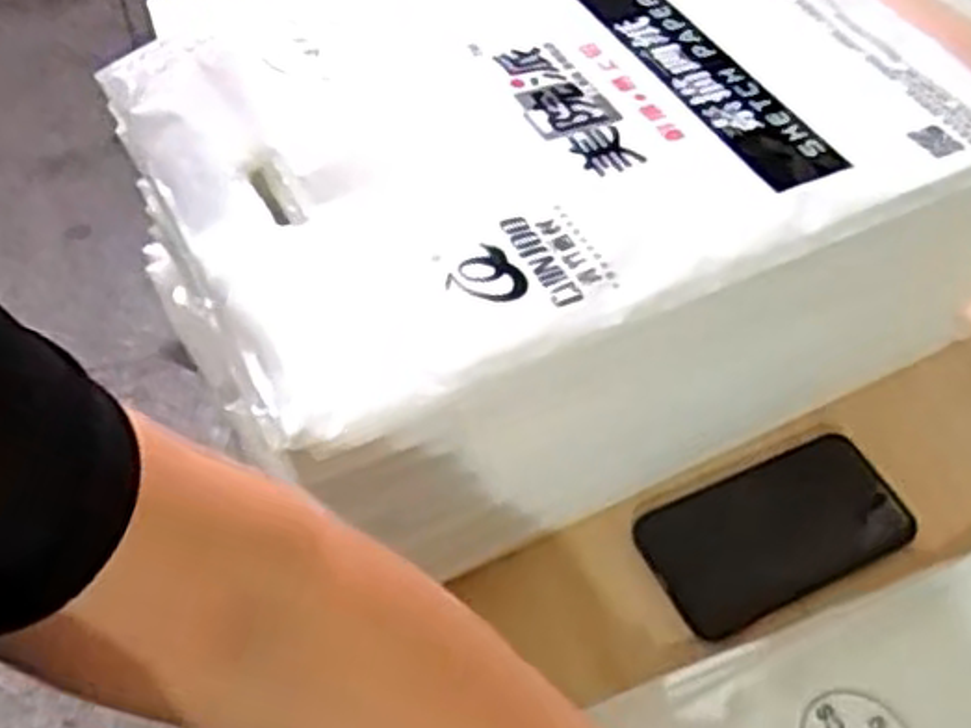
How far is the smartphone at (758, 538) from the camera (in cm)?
64.4
